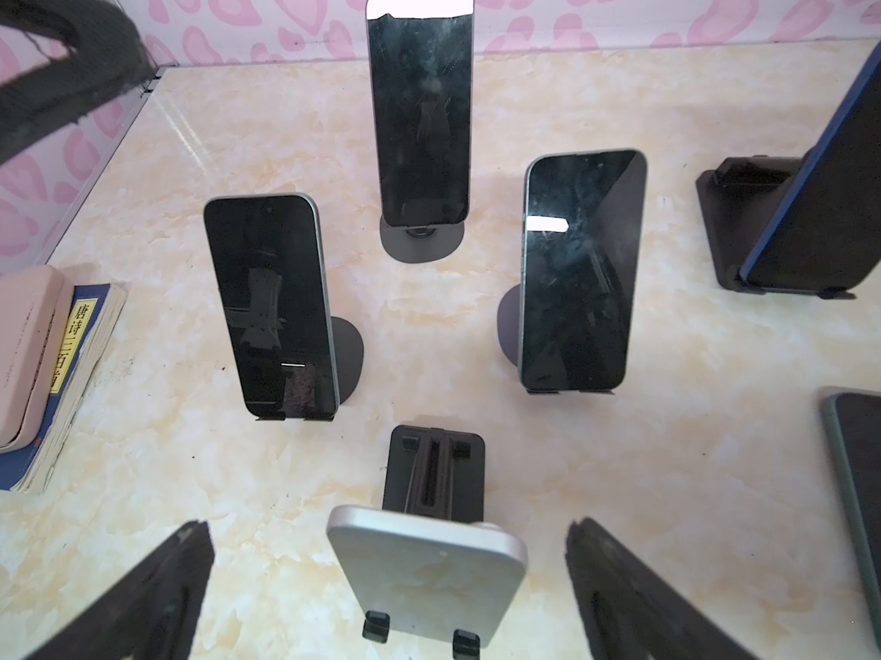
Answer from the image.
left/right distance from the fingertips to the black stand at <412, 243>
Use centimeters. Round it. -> Right by 3 centimeters.
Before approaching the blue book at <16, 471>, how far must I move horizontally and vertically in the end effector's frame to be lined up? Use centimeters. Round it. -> Left by 30 centimeters, then down by 15 centimeters.
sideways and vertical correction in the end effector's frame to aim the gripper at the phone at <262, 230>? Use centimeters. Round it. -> Left by 7 centimeters, then up by 4 centimeters.
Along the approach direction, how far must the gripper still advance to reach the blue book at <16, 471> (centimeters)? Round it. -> Around 16 centimeters.
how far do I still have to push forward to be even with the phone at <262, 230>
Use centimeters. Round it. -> Around 17 centimeters.
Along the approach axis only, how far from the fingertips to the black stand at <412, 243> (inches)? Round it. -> Around 12 inches.
